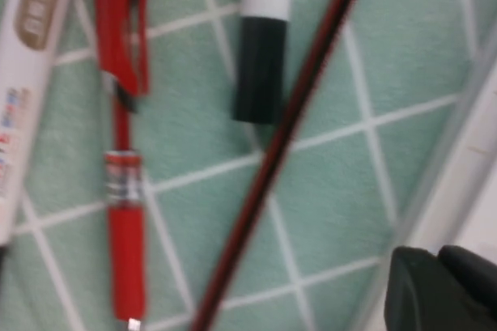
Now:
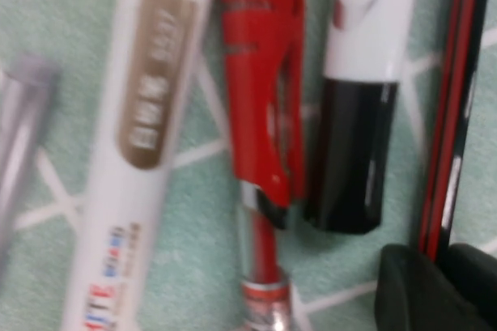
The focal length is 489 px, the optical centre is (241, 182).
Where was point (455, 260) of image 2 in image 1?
on the gripper
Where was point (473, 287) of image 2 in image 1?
on the gripper
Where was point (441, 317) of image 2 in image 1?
on the gripper
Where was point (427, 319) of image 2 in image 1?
on the gripper
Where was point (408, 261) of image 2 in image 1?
on the gripper
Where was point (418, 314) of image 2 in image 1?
on the gripper
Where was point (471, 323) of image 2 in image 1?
on the gripper
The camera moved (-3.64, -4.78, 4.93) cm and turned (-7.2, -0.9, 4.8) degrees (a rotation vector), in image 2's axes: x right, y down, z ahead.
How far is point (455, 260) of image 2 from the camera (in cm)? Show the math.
Match in image 1: it moves with the camera, so can't triangulate
Depth by eye ≈ 10.5 cm
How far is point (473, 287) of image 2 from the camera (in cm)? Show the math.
Match in image 1: it moves with the camera, so can't triangulate
Depth by eye ≈ 9.5 cm
